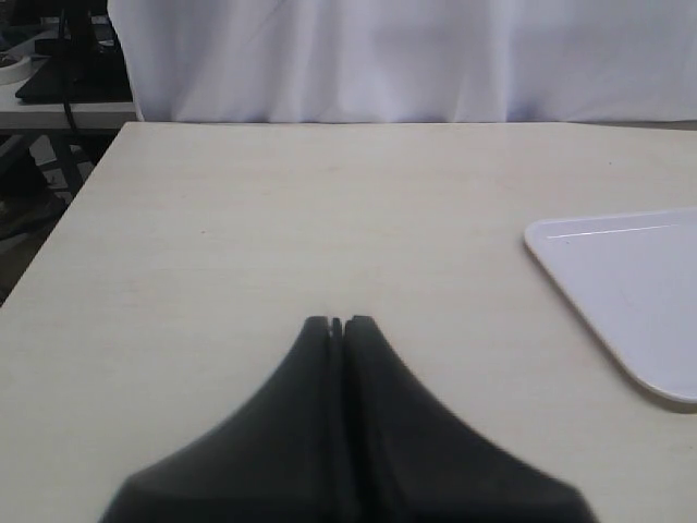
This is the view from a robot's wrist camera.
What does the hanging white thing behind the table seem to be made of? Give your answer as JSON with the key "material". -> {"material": "fabric"}
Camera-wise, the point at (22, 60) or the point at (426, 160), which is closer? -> point at (426, 160)
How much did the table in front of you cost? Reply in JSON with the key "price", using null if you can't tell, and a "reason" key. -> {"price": null, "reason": "The price can't be told from the photo."}
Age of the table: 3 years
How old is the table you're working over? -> 3 years old
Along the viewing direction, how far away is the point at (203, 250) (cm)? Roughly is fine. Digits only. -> 46
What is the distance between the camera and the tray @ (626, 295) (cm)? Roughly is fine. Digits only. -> 40
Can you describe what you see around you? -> A pale tabletop fills most of the view, with a flat, whitish, round-cornered object on its right side. A white curtain hangs behind the table, and some dark items sit on another surface at the upper left. My dark gripper fingers show at the bottom.
